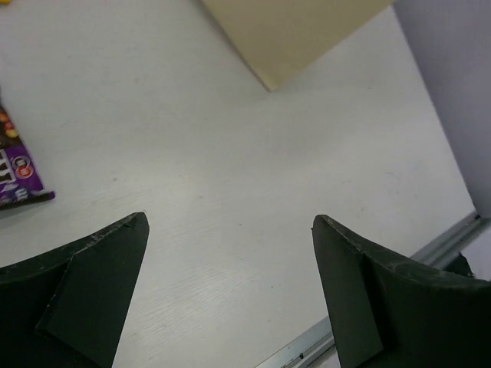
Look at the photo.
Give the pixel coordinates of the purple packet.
(16, 172)
